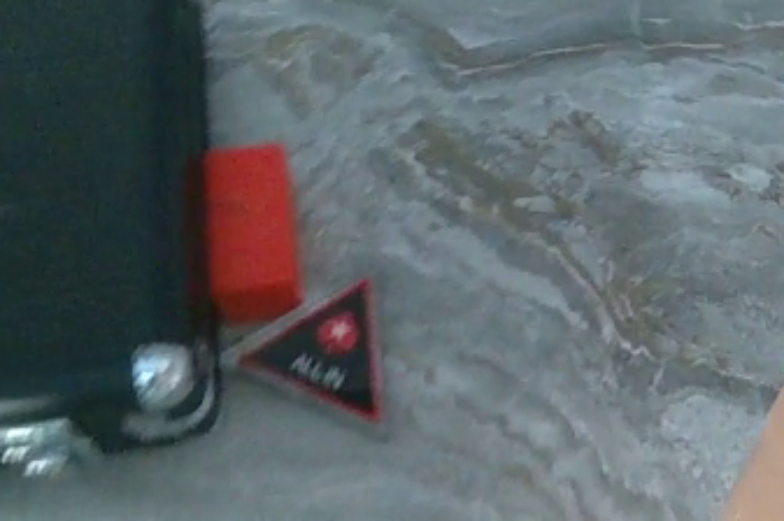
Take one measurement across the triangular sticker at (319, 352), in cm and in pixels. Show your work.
Actual size: about 4.5 cm
Edges: (302, 397), (346, 289)
Size in pixels = sqrt((346 - 302)^2 + (397 - 289)^2) = 117 px
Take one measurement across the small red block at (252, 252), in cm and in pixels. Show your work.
Actual size: about 6.5 cm
Edges: (242, 147), (259, 318)
Size in pixels = sqrt((259 - 242)^2 + (318 - 147)^2) = 172 px
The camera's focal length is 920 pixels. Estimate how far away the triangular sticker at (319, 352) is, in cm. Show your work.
Distance from the camera = focal length * actual size / size in pixels = 920 * 4.5 / 117 = 35.4 cm
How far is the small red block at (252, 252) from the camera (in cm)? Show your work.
Distance from the camera = focal length * actual size / size in pixels = 920 * 6.5 / 172 = 34.8 cm
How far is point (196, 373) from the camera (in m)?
0.288
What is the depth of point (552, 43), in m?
0.408
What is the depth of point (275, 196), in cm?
33.8
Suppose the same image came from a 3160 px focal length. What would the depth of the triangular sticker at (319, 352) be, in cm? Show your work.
Distance from the camera = focal length * actual size / size in pixels = 3160 * 4.5 / 117 = 121.5 cm
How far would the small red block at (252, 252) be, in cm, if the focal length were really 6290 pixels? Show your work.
Distance from the camera = focal length * actual size / size in pixels = 6290 * 6.5 / 172 = 237.7 cm
